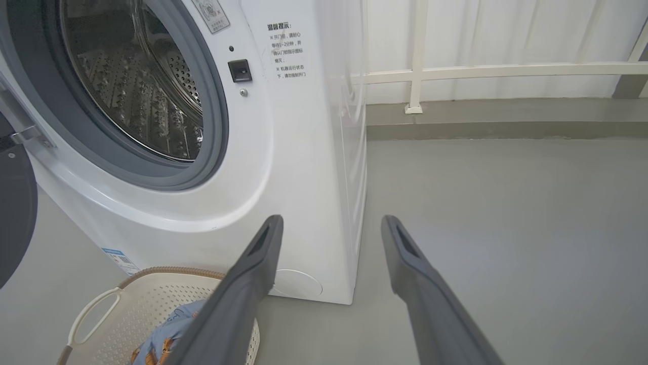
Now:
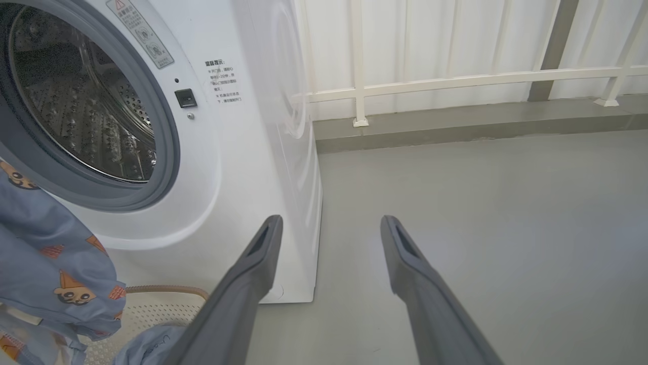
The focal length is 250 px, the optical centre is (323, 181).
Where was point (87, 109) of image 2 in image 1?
[138, 81]
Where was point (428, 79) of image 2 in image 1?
[497, 64]
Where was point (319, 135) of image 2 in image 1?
[369, 121]
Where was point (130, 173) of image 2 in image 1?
[176, 150]
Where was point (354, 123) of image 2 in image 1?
[406, 110]
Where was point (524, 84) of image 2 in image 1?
[610, 77]
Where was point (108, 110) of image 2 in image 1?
[157, 82]
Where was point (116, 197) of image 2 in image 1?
[161, 175]
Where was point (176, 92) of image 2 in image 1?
[229, 63]
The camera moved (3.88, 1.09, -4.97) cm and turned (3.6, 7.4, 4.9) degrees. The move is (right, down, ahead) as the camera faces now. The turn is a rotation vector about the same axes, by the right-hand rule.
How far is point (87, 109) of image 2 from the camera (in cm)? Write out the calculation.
In image 1: (138, 81)
Lens distortion: too large to triangulate
Depth ≈ 57.3 cm
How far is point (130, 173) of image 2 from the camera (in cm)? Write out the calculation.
In image 1: (176, 150)
Lens distortion: small
Corrected for the turn = (176, 150) rotated by (-3.6, -7.4, -4.9) degrees = (128, 179)
Shift in y = 179 - 173 = 6 px, too small to triangulate
Depth ≈ 57.4 cm
